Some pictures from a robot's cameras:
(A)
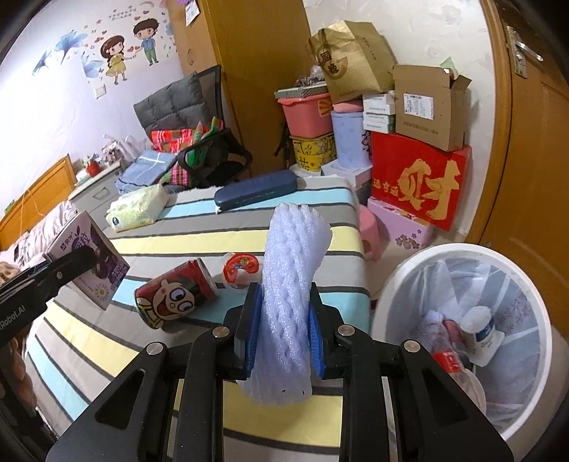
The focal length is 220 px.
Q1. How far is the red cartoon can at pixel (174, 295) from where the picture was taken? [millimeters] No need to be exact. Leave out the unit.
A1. 188

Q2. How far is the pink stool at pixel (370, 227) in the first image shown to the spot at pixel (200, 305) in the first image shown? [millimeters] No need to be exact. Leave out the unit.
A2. 689

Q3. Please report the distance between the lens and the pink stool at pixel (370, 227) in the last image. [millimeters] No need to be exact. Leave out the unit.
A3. 758

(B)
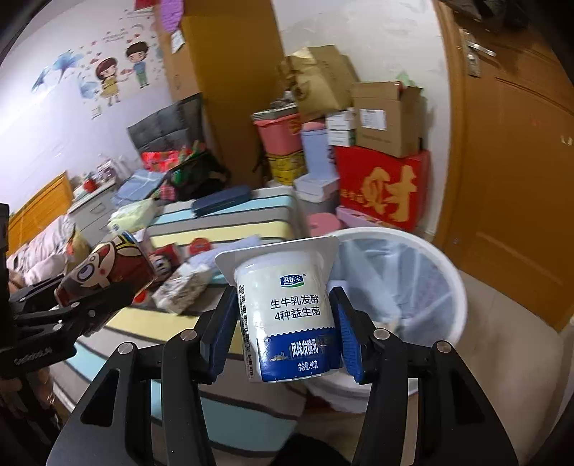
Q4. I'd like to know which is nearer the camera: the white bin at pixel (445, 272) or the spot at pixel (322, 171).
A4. white bin at pixel (445, 272)

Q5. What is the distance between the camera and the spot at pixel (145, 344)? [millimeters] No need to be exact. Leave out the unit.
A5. 225

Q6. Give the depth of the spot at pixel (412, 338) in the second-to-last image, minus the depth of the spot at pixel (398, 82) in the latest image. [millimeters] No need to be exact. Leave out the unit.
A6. -278

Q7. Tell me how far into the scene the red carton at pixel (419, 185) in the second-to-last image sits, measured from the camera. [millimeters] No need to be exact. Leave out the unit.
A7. 672

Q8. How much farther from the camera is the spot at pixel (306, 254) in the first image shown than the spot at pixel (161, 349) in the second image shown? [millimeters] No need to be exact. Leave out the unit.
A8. 44

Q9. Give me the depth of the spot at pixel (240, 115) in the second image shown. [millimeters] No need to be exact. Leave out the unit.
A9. 1024

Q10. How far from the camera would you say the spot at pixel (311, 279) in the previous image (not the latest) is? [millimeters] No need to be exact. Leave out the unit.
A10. 104

